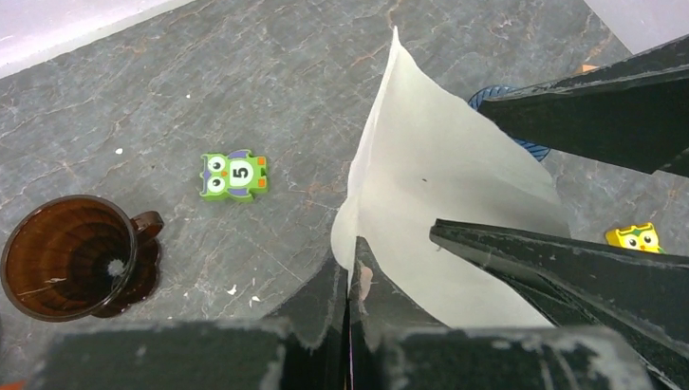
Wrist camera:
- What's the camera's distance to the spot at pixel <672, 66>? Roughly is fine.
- 0.09 m.
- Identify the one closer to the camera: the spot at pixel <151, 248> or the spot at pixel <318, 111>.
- The spot at pixel <151, 248>.
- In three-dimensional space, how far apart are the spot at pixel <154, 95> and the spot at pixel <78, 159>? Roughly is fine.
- 0.11 m.
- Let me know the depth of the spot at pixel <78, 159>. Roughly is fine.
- 0.45 m.
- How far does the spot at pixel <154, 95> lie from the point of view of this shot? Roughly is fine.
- 0.48 m.
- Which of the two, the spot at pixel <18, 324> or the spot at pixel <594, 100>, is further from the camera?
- The spot at pixel <18, 324>.
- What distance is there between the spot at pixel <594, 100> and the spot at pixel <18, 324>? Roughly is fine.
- 0.50 m.
